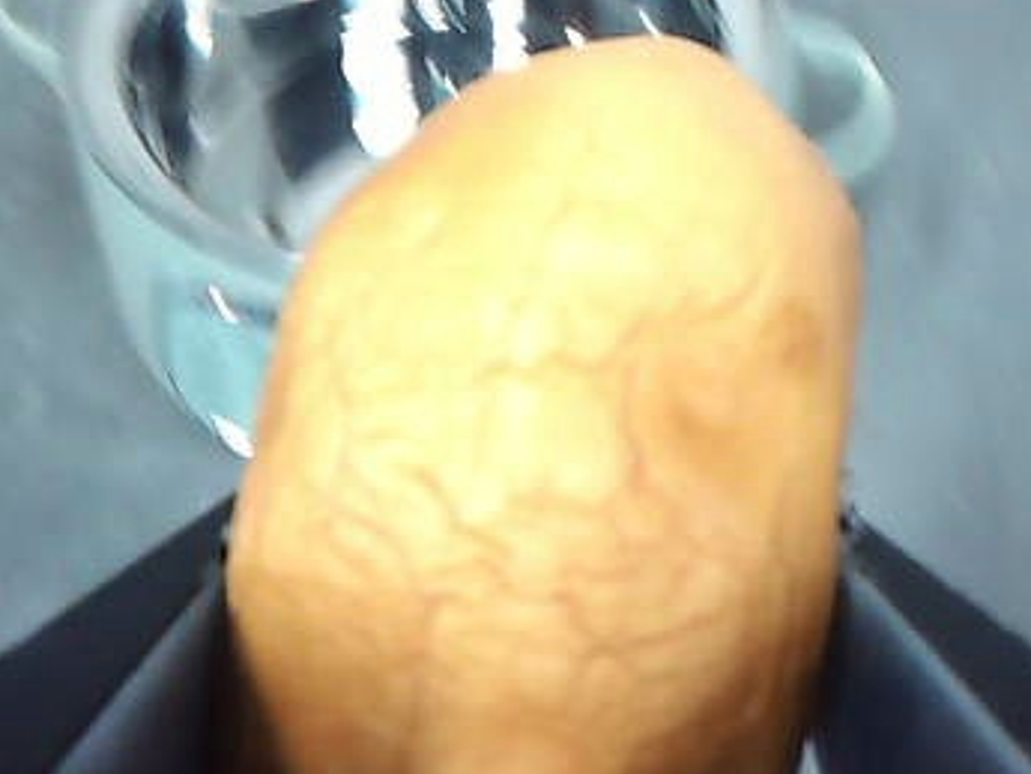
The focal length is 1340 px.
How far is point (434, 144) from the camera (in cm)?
10.9
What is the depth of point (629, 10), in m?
0.518
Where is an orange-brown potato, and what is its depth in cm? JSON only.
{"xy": [536, 524], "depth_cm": 8.8}
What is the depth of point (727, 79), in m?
0.116
